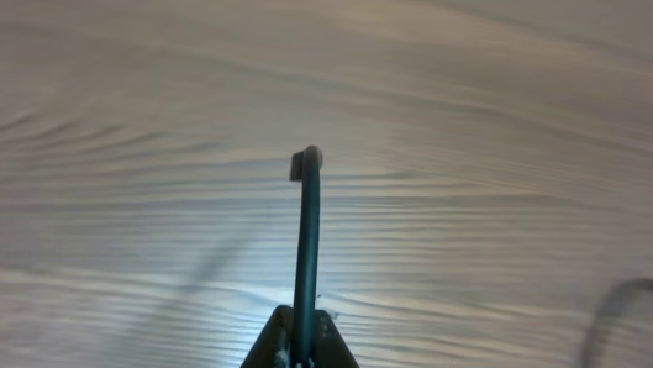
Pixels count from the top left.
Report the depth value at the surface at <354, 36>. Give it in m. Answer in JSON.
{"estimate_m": 0.455}
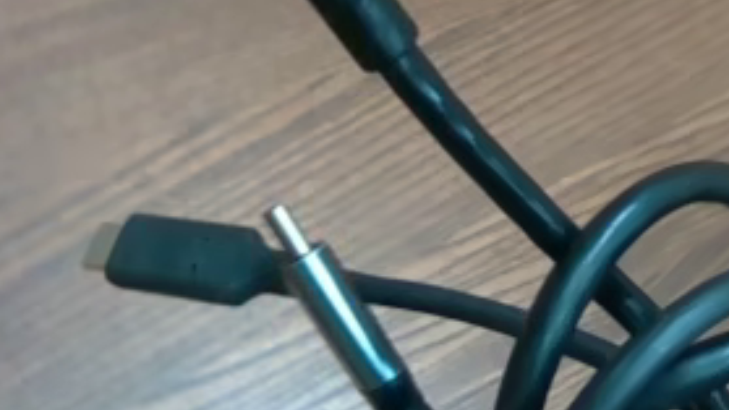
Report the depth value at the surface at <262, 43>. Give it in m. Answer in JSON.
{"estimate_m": 0.490}
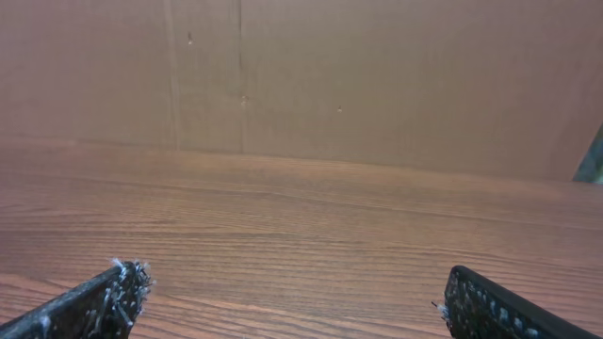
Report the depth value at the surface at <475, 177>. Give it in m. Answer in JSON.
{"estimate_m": 0.593}
